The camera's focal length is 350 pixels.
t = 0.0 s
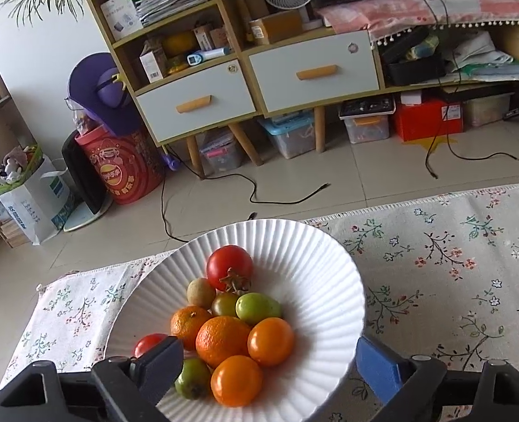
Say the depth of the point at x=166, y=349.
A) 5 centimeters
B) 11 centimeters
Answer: B
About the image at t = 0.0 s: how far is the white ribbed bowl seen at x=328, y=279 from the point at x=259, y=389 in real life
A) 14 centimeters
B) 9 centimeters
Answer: B
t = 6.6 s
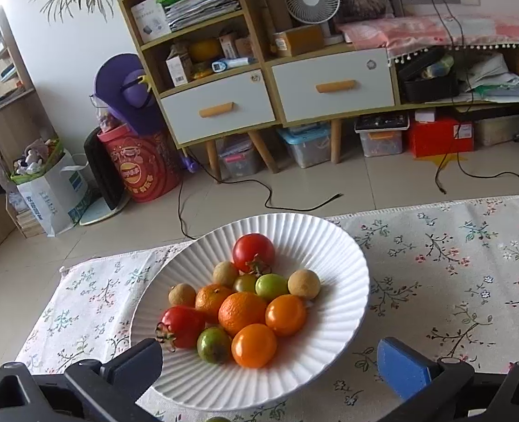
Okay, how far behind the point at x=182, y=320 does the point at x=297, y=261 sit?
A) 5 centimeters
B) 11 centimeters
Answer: A
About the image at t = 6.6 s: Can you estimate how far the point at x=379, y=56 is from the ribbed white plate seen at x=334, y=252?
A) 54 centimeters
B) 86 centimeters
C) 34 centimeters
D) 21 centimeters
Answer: B
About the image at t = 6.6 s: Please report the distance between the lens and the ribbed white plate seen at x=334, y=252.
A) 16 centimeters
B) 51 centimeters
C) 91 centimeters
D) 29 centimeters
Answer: D
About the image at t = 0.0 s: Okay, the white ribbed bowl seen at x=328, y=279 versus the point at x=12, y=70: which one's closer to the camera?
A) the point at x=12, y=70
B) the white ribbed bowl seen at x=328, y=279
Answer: B
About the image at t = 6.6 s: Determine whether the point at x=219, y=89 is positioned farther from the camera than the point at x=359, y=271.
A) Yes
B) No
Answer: A
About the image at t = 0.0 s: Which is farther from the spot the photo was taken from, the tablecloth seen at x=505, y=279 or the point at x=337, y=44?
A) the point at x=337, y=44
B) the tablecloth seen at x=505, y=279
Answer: A
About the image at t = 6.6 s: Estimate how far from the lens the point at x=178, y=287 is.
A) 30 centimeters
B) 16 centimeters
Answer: A
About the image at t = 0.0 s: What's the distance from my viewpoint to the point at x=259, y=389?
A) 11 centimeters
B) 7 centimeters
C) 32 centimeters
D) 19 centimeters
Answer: D
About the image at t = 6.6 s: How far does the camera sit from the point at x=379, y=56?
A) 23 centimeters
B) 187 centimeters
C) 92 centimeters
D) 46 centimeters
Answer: C
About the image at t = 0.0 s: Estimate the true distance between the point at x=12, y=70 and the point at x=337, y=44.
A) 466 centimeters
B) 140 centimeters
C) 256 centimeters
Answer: B
